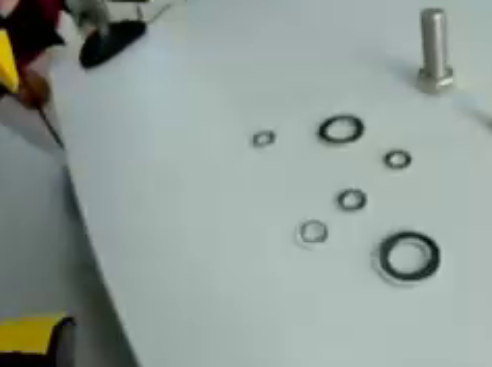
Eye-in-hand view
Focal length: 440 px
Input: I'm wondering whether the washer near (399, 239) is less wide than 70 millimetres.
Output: yes
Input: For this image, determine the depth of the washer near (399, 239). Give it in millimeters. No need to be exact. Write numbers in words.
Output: two hundred forty-two millimetres
